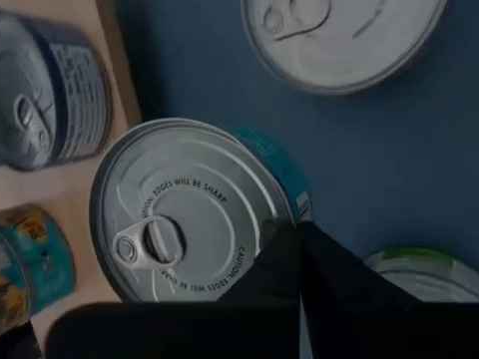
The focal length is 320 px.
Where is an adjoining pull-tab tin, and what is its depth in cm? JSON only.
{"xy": [140, 252], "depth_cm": 11.9}
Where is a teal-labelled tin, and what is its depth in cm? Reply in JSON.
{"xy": [29, 228], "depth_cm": 22.5}
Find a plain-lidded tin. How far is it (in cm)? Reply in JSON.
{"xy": [196, 179], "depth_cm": 11.1}
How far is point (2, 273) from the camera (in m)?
0.202
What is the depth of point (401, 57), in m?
0.125
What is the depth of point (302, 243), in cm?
8.8
